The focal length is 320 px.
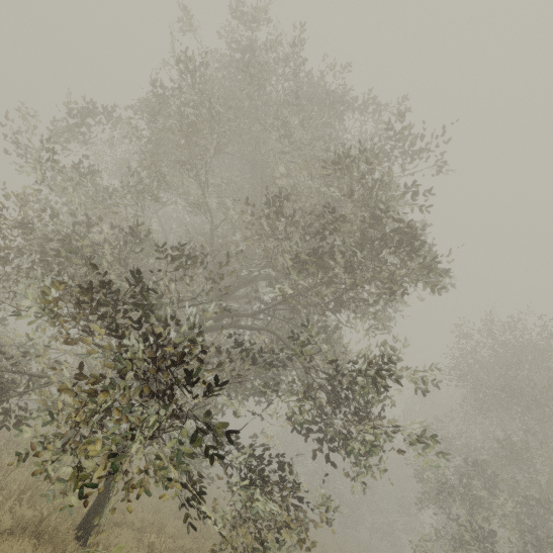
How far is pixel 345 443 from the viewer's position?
23.6ft

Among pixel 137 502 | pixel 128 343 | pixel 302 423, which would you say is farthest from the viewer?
pixel 137 502

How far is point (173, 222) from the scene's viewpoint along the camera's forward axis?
1862 centimetres

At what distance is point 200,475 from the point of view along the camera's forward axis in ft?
21.6

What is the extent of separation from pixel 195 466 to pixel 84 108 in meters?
13.9

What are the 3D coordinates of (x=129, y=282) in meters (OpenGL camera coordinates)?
(-2.27, -0.11, -5.05)

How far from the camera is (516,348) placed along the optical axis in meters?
16.0

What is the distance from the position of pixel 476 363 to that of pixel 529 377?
2.51 m

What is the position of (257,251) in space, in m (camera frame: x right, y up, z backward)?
(-0.62, 0.79, -10.62)

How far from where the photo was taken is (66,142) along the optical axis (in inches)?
426

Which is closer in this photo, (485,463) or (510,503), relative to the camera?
(510,503)

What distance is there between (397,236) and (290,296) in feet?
11.0

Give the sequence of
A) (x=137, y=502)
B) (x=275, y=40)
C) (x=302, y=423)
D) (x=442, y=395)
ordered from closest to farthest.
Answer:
(x=302, y=423) < (x=275, y=40) < (x=137, y=502) < (x=442, y=395)

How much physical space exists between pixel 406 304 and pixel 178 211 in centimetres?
1321

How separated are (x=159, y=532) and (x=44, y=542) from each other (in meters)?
4.36

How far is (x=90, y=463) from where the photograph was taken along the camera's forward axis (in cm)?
326

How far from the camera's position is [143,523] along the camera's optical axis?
10209 mm

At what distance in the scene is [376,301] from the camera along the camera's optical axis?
7.50m

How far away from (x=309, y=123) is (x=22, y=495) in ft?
38.7

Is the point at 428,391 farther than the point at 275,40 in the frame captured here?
No

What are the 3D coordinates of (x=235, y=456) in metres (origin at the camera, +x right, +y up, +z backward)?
(-0.91, -3.98, -6.93)

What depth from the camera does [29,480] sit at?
8448mm

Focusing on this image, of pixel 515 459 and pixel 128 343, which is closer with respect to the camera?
pixel 128 343
